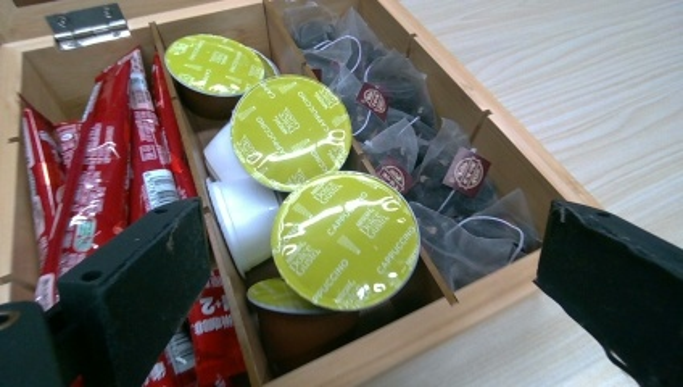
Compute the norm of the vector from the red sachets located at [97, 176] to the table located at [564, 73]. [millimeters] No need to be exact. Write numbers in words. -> three hundred fifty-seven millimetres
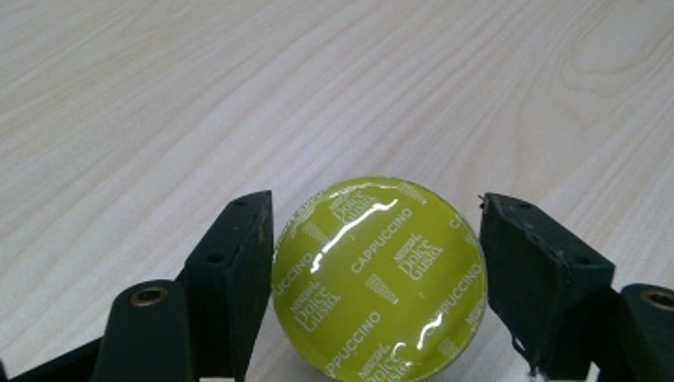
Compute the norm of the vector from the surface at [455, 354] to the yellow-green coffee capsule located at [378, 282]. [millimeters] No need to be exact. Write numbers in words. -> twenty millimetres
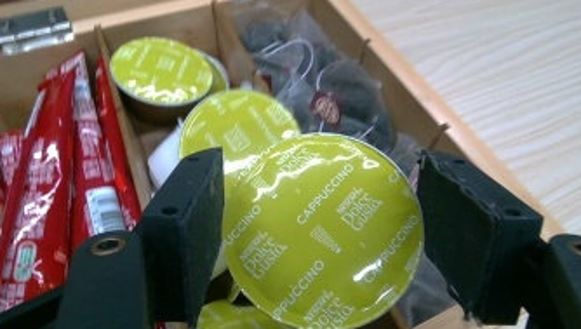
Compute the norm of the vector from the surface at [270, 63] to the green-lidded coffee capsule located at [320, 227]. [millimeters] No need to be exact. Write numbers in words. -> one hundred fifty-one millimetres
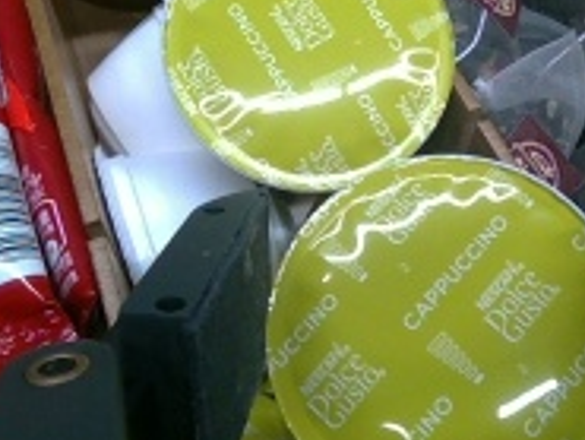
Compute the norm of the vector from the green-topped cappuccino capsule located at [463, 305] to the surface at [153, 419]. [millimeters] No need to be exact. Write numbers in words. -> thirty-eight millimetres
